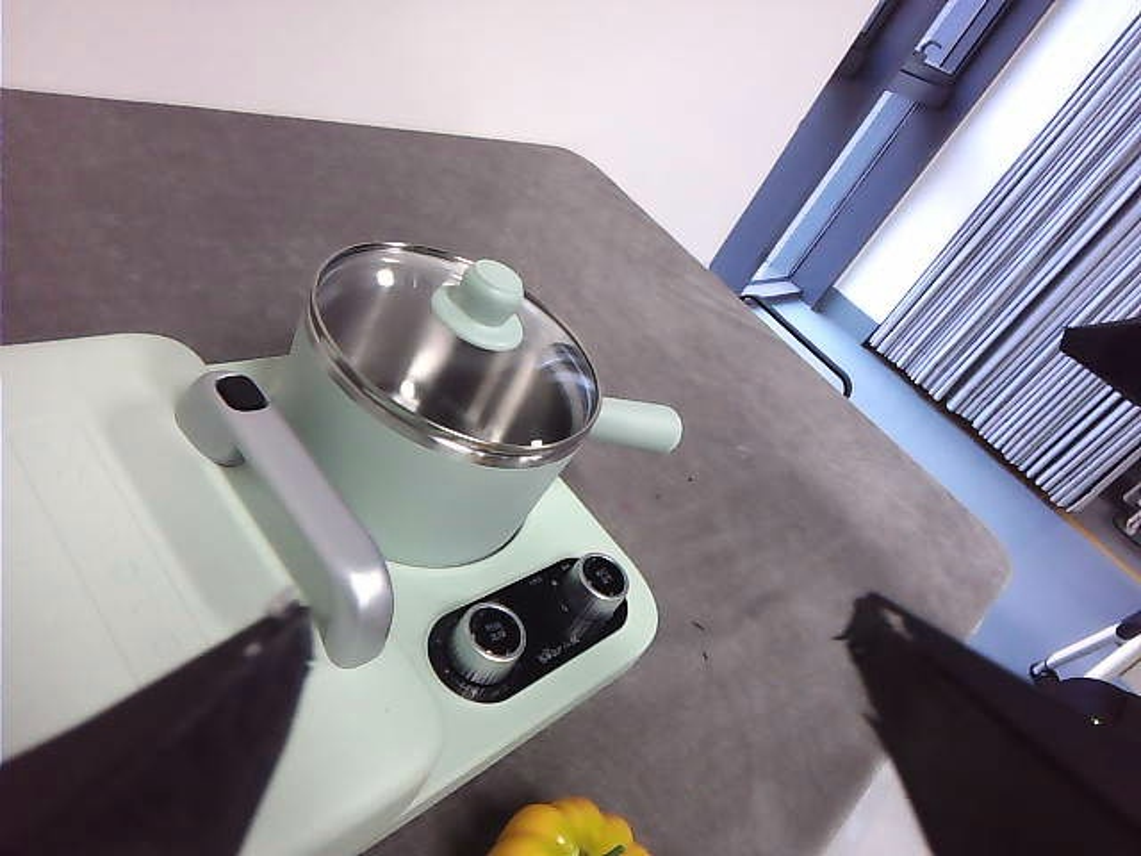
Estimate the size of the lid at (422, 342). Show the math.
Physical size ≈ 15.3 cm
Edge pixels: (309, 307), (599, 397)
Size in pixels = √((599 − 309)² + (397 − 307)²) = 304 px
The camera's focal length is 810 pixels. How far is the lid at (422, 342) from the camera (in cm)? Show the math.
Depth = focal length × physical size ÷ size in pixels = 810 × 15.3 ÷ 304 = 40.8 cm
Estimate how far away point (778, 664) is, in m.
0.575
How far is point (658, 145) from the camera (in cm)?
131.1
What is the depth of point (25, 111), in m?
0.615
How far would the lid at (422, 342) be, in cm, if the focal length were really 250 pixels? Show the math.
Depth = focal length × physical size ÷ size in pixels = 250 × 15.3 ÷ 304 = 12.6 cm
